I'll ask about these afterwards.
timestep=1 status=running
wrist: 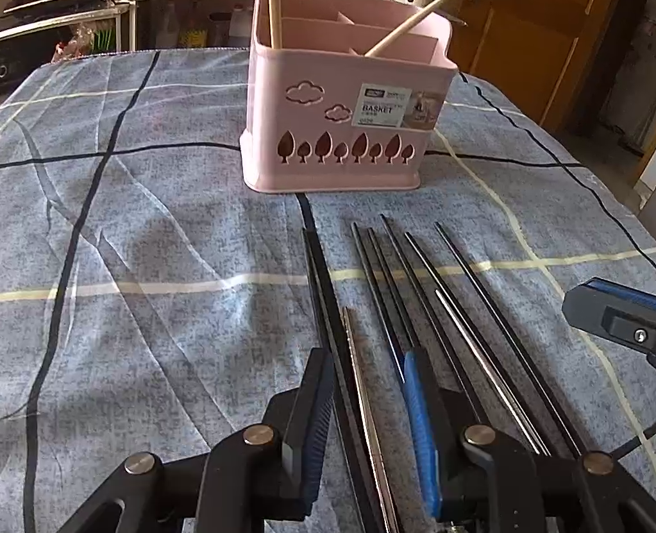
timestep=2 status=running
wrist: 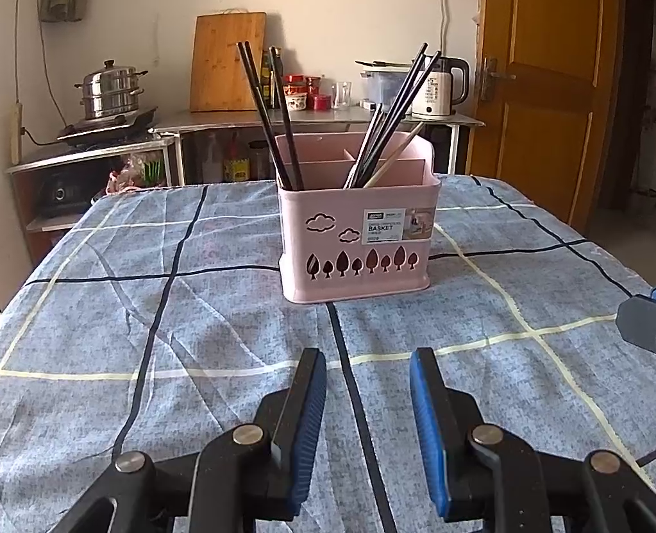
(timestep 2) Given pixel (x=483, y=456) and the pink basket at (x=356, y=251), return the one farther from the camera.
pink basket at (x=356, y=251)
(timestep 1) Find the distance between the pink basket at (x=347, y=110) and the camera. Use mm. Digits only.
261
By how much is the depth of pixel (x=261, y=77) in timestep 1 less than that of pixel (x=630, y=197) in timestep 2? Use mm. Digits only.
2423
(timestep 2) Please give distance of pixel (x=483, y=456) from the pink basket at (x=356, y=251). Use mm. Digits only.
298
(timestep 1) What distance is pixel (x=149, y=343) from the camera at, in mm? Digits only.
187
